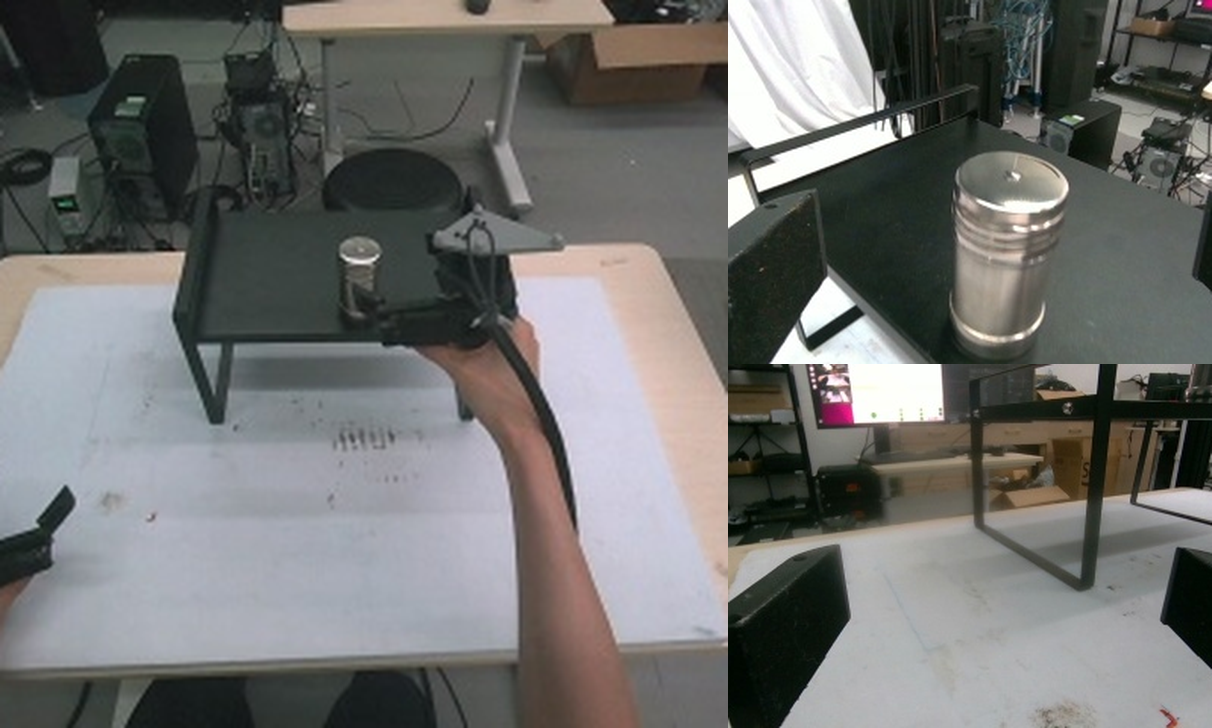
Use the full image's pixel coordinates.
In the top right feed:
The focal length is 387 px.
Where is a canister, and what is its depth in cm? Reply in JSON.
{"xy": [1009, 254], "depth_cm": 13.2}
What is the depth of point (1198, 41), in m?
2.475
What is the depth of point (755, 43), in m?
1.545
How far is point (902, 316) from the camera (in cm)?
18.1
